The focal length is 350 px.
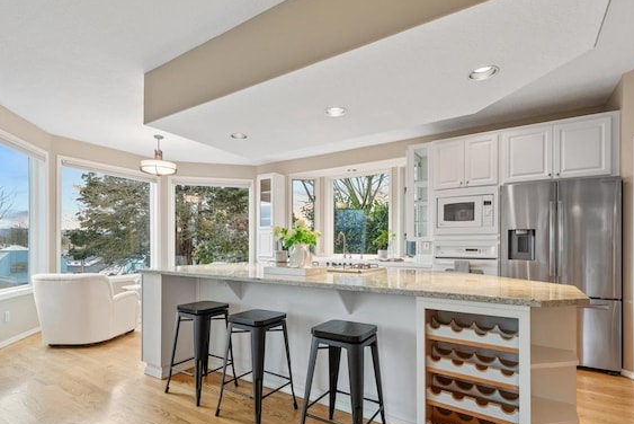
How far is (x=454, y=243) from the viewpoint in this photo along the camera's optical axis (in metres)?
4.00

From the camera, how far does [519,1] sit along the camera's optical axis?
4.92ft

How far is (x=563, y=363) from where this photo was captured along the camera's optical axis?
1728mm

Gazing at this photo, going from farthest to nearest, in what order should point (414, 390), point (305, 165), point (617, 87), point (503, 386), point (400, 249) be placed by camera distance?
point (305, 165) → point (400, 249) → point (617, 87) → point (414, 390) → point (503, 386)

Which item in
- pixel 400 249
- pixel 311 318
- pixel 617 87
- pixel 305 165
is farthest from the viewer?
pixel 305 165

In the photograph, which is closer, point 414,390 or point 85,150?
point 414,390

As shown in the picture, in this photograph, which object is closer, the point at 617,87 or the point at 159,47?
the point at 159,47

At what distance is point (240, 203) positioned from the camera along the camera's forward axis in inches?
258

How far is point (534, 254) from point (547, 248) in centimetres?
13

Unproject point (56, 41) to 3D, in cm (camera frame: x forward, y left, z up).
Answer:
(243, 181, 119)

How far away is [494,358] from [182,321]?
2.56 m

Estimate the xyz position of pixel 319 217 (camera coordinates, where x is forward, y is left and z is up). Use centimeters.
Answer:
(594, -3, -9)

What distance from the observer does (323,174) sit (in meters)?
5.87

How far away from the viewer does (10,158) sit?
13.3 feet

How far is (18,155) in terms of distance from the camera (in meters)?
4.16

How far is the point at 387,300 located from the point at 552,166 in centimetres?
241

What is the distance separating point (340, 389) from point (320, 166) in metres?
3.75

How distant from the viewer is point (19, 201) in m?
4.19

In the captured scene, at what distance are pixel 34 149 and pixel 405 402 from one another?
4.96 metres

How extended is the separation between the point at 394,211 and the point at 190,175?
3.62 m

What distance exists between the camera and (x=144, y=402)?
8.34 feet

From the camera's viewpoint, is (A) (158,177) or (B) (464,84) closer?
(B) (464,84)

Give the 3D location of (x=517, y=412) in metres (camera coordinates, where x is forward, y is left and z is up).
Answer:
(1.70, -0.96, -0.95)
